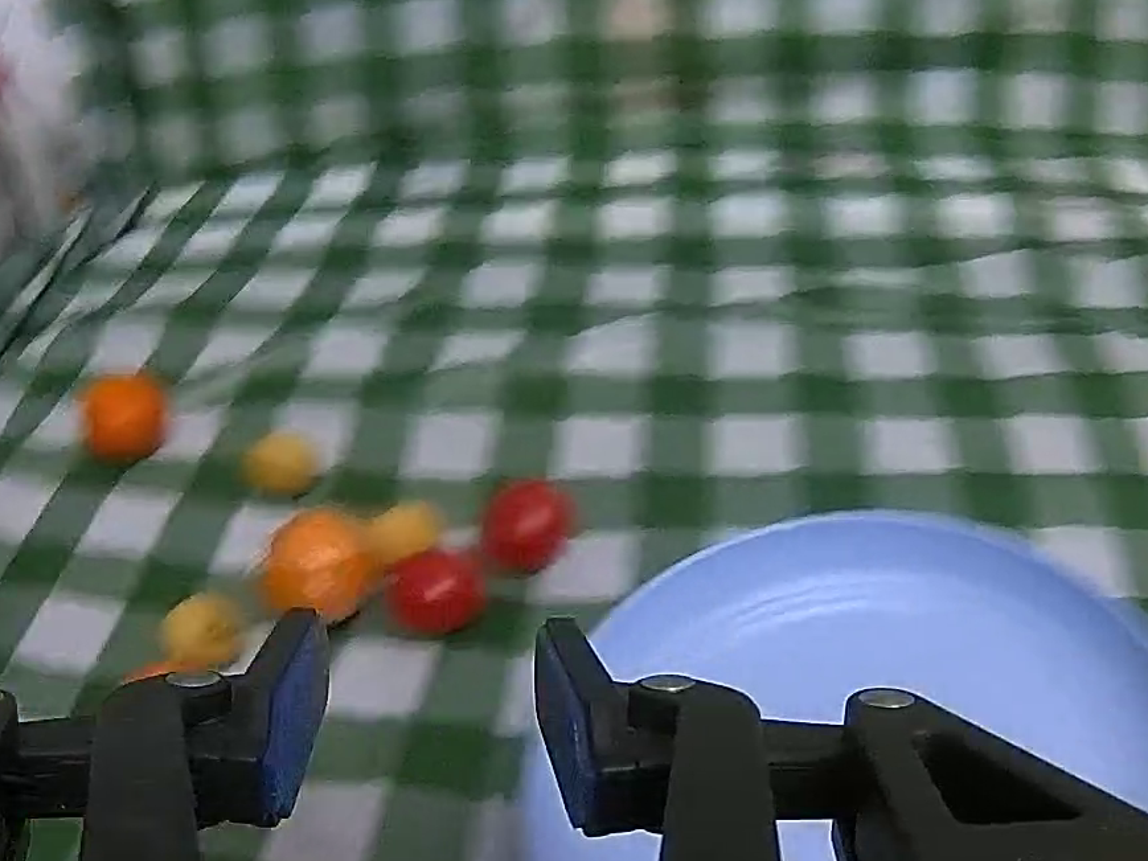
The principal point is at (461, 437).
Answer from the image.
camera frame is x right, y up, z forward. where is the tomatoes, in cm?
(0.1, -6.6, 34.4)
